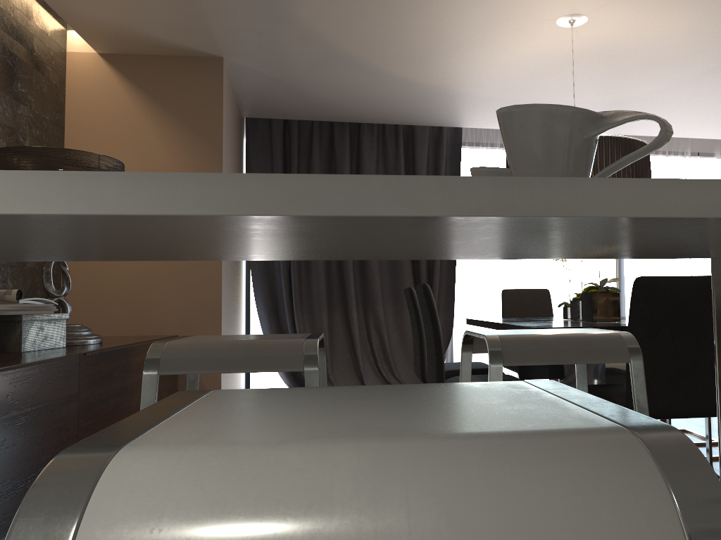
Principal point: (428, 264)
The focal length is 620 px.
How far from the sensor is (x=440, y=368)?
9.30ft

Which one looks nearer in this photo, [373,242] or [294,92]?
[373,242]

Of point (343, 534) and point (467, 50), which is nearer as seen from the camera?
point (343, 534)

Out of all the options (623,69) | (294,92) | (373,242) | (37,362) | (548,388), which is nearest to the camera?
(548,388)

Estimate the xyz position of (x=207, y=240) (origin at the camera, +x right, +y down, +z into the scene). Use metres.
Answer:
(-0.29, -0.03, 0.82)

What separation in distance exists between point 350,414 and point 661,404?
227cm

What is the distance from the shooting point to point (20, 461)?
205cm

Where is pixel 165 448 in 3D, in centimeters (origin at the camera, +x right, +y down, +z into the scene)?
(-14, 10, 33)

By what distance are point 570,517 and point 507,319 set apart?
3.58 meters

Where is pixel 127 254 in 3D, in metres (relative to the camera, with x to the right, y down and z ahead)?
(-0.49, -0.02, 1.01)

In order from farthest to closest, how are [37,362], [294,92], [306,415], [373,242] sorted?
[294,92] > [37,362] > [373,242] > [306,415]

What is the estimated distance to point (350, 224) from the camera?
0.67 metres

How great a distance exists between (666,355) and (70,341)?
2698mm

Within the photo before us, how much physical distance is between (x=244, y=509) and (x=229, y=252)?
2.47 feet

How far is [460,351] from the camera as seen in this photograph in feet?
20.0

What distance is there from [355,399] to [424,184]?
0.23m

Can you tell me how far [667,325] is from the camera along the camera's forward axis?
2420 millimetres

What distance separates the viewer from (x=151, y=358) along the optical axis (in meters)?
1.25

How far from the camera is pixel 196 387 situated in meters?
1.57

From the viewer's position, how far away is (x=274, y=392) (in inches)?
20.6

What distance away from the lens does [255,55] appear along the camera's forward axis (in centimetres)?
406

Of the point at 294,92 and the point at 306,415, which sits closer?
the point at 306,415

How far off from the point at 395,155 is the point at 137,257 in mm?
4913
